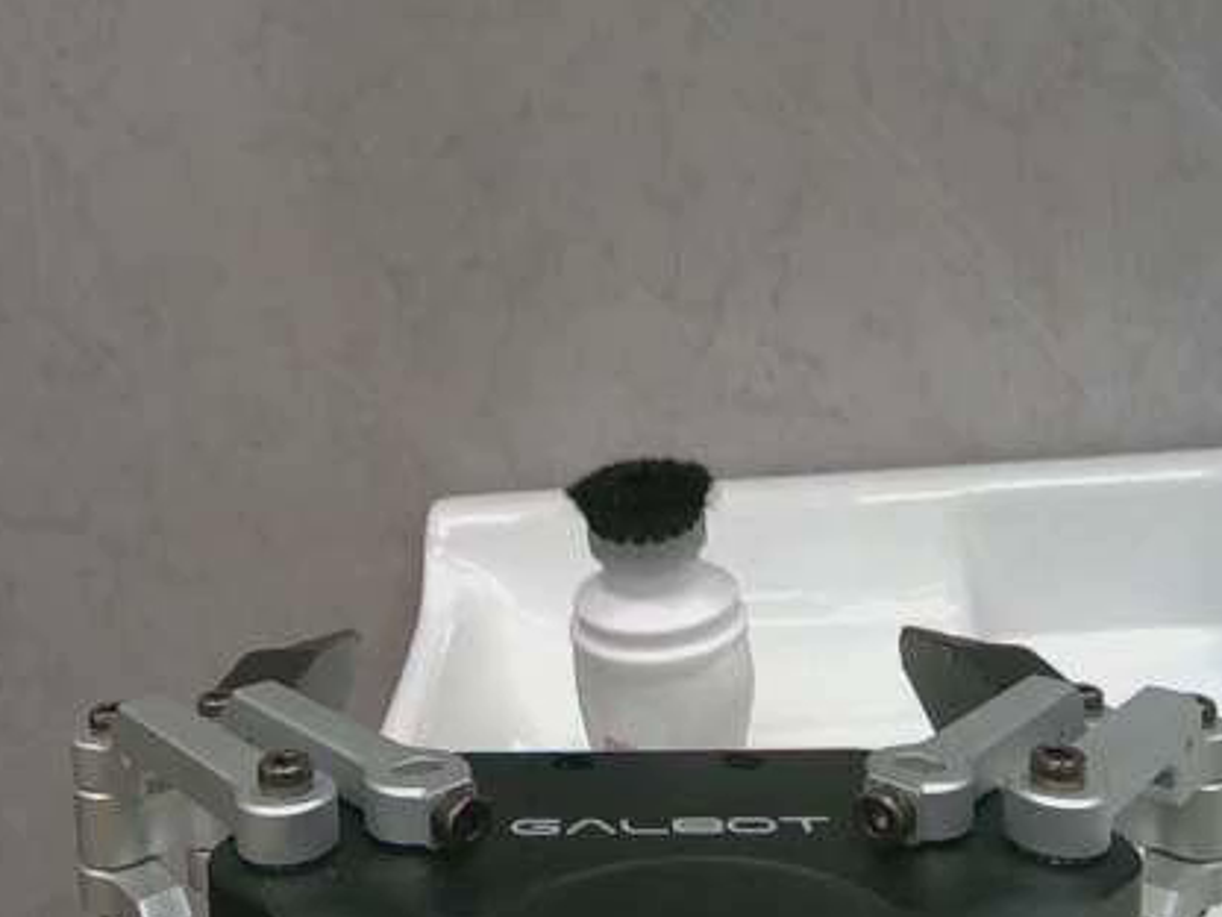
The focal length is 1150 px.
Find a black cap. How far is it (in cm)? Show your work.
Pixel: (641, 501)
Opposite edges: (574, 501), (706, 501)
Size in the image = 706 - 574 = 132 px
Actual size ≈ 2.9 cm
Distance = focal length * actual size / size in the image = 1150 * 2.9 / 132 = 25.3 cm
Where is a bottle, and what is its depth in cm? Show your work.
Pixel: (662, 627)
Opposite edges: (575, 616), (738, 598)
Size in the image = sqrt((738 - 575)^2 + (616 - 598)^2) = 164 px
Actual size ≈ 3.6 cm
Distance = focal length * actual size / size in the image = 1150 * 3.6 / 164 = 25.2 cm
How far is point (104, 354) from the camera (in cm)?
48.0
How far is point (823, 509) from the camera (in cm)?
45.9
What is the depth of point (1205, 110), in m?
0.441
